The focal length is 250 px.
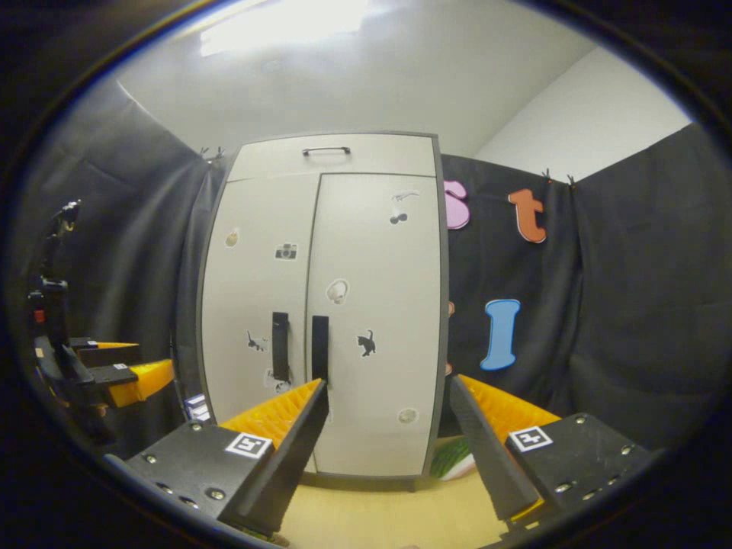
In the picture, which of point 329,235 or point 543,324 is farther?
point 543,324

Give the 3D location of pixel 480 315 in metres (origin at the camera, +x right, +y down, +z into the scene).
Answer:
(0.411, 0.166, 0.798)

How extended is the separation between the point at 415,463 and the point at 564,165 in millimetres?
1772

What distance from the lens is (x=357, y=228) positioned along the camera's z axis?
477mm

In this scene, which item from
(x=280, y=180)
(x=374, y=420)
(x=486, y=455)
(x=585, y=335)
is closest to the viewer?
(x=486, y=455)

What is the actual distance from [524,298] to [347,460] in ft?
2.846

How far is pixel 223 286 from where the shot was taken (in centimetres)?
45.5

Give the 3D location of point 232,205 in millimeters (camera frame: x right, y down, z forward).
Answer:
(-313, -183, 492)

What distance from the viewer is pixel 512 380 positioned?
757mm

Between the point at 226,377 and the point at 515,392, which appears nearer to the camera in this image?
the point at 226,377

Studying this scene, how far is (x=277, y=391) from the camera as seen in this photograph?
0.417 meters

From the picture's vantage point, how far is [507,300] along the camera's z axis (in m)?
0.805

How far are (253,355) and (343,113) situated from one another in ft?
7.636

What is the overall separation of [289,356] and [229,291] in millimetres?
196

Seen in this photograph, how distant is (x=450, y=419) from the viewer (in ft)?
2.467

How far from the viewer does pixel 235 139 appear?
201.0 cm

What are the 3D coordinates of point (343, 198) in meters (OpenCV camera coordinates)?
(-0.049, -0.181, 0.491)

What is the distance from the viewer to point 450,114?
1.713 meters

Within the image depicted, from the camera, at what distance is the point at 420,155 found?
0.515m

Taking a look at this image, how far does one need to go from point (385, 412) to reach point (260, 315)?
0.328 meters

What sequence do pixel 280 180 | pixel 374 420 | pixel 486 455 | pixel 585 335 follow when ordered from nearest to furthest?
pixel 486 455 → pixel 374 420 → pixel 280 180 → pixel 585 335

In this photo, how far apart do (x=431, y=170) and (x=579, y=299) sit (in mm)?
941

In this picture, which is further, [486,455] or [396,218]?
[396,218]
